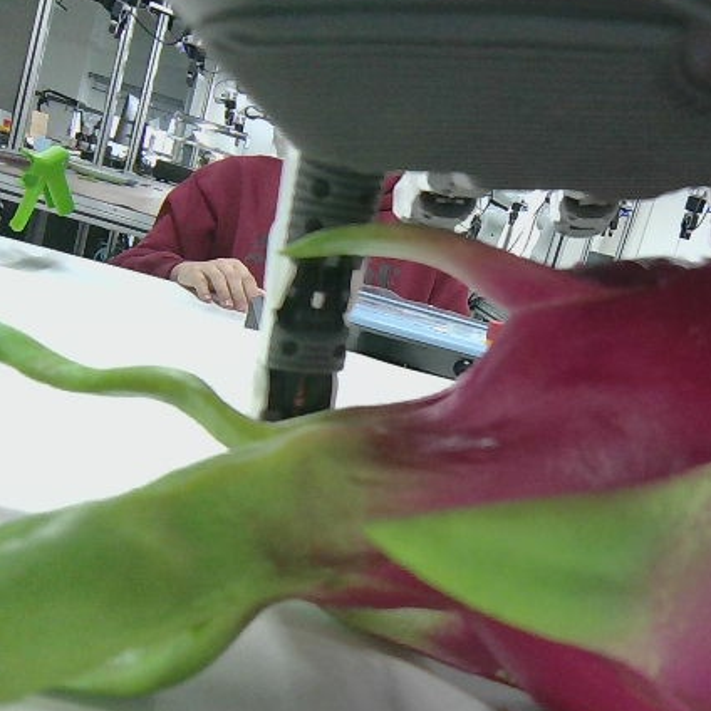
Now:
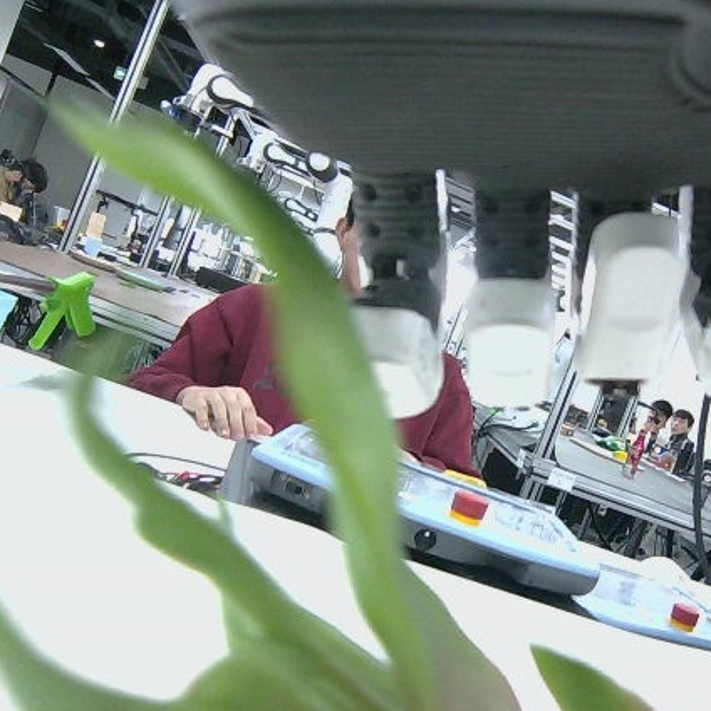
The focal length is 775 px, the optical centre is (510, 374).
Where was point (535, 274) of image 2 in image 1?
moved
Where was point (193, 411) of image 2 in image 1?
[191, 286]
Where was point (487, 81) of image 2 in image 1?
on the gripper
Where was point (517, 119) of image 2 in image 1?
on the gripper
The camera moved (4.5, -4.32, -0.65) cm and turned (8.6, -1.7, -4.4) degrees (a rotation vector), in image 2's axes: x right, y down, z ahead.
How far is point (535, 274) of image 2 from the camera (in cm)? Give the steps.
Same point in image 1: it moved, so can't triangulate
Depth ≈ 13.7 cm
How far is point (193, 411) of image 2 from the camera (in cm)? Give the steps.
Same point in image 1: (191, 286)
Lens distortion: small
With the camera's turn undone = (191, 286) rotated by (-8.6, 1.7, 4.4) degrees = (223, 380)
Shift in y = 380 − 411 = -31 px
Pixels from centre = 380 − 374 = 6 px
Depth = (focal length × move down − pixels from centre × move ahead) / shift = (775 × (-4.32) − 6 × (-0.65)) / (-31) = (-3348 − (-3.9)) / (-31) = -3344.1 / (-31) = 107.9 cm
